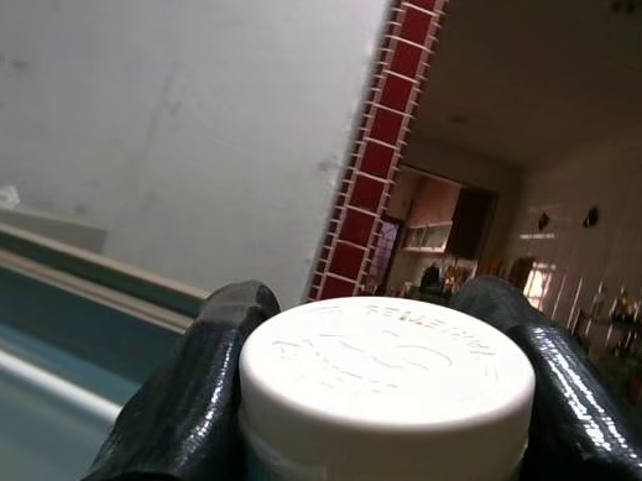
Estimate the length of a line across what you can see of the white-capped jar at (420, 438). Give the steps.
Actual span: about 3.5 cm
Edge pixels: (238, 416), (524, 452)
Span in pixels = sqrt((524 - 238)^2 + (452 - 416)^2) = 288 px
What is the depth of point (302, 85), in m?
0.884
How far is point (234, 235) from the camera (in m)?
0.891
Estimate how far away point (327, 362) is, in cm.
6.3
